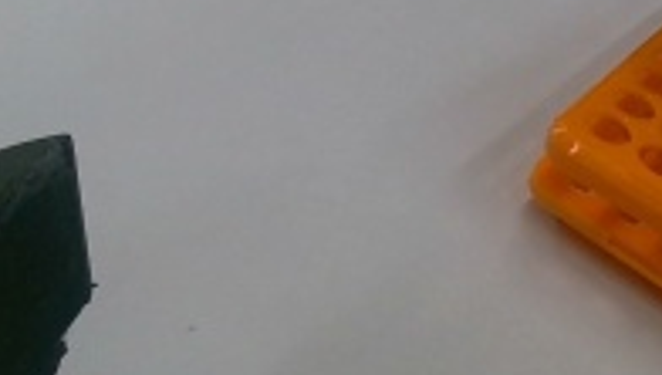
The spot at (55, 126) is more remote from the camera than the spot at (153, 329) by 5.9 centimetres.
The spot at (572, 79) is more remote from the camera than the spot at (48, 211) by 29.5 centimetres.
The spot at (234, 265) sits 26.8 centimetres from the camera.
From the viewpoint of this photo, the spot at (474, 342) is 25.7 centimetres away.
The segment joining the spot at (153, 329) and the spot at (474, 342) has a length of 10.9 centimetres.
